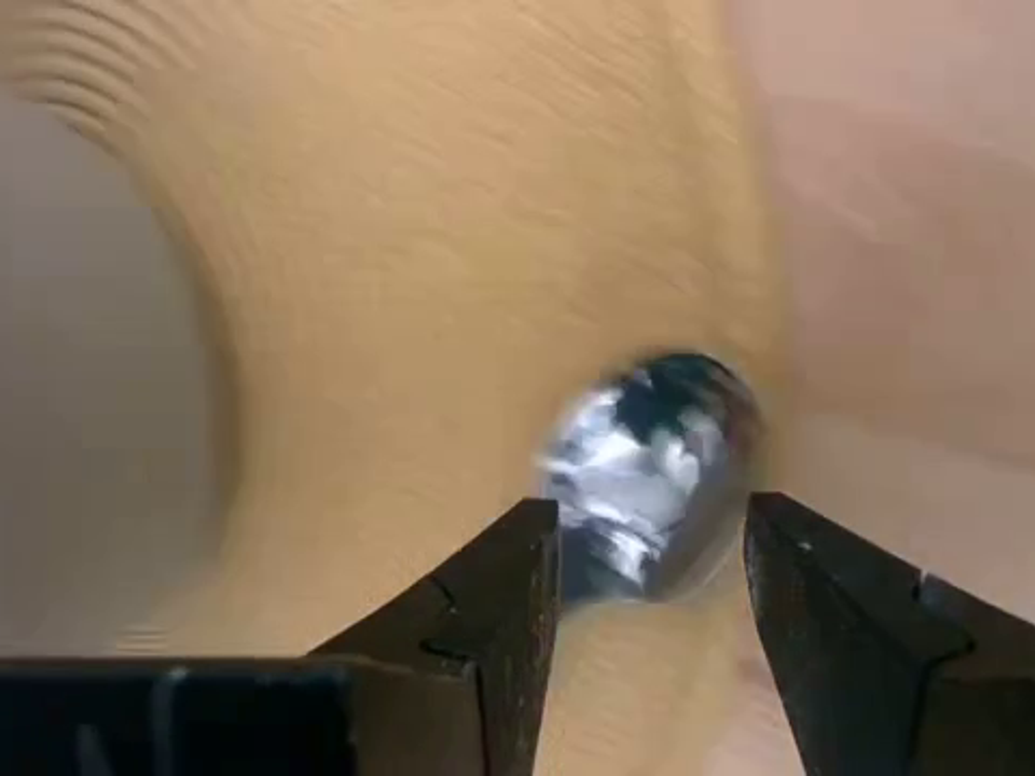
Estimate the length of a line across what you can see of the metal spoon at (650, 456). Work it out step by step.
Actual span ~ 4.2 cm
Edges: (634, 364), (675, 594)
Span in pixels = sqrt((675 - 634)**2 + (594 - 364)**2) = 234 px
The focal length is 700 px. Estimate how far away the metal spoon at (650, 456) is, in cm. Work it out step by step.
Distance from the camera = focal length * actual span / span in pixels = 700 * 4.2 / 234 = 12.6 cm
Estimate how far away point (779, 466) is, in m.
0.119
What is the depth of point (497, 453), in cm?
13.4
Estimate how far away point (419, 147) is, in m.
0.130
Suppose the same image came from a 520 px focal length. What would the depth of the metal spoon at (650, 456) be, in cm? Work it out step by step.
Distance from the camera = focal length * actual span / span in pixels = 520 * 4.2 / 234 = 9.3 cm
